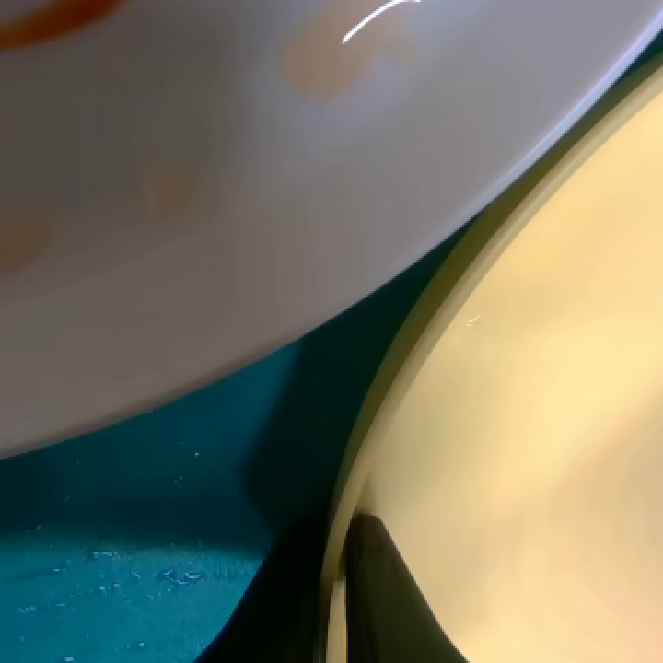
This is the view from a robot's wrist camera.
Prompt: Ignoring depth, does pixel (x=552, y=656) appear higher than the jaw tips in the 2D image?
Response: no

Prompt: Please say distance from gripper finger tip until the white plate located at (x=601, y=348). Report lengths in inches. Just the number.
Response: 2.1

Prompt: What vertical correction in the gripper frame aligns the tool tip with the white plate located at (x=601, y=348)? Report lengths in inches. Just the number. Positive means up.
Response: 1.2

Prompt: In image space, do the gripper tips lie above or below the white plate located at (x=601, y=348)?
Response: below

